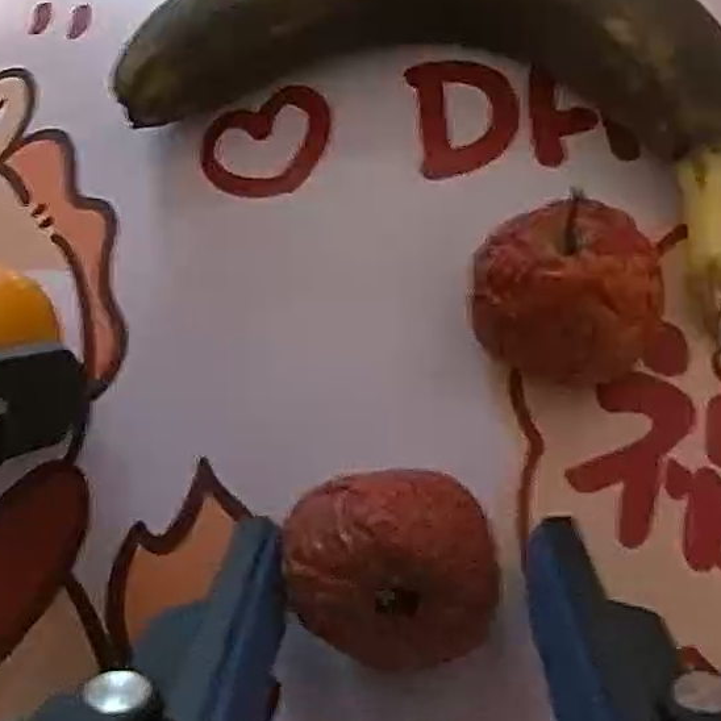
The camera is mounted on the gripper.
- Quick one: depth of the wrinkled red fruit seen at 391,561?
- around 10.4 cm
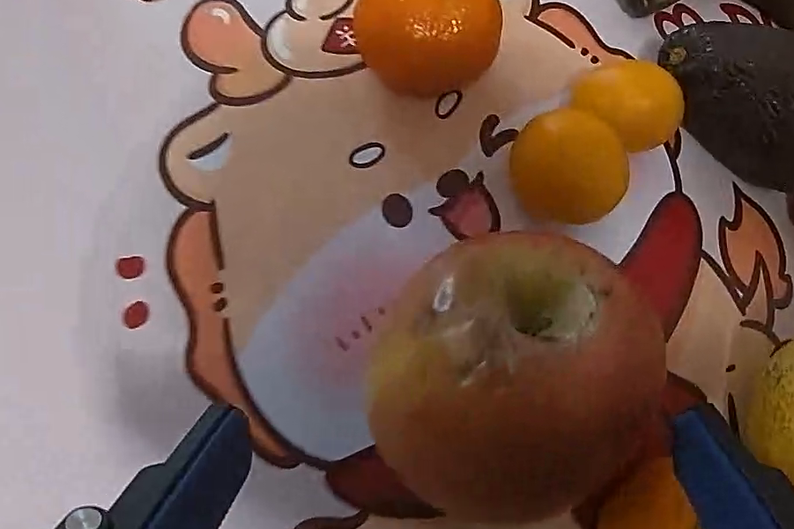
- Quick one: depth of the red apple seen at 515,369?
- around 9.6 cm
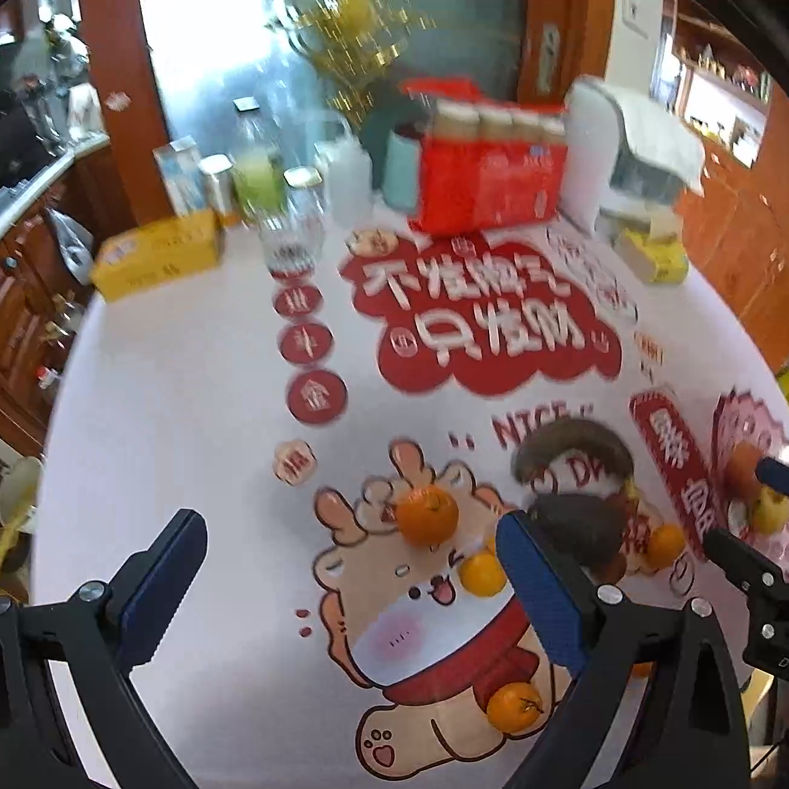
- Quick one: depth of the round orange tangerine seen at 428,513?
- around 24.3 cm
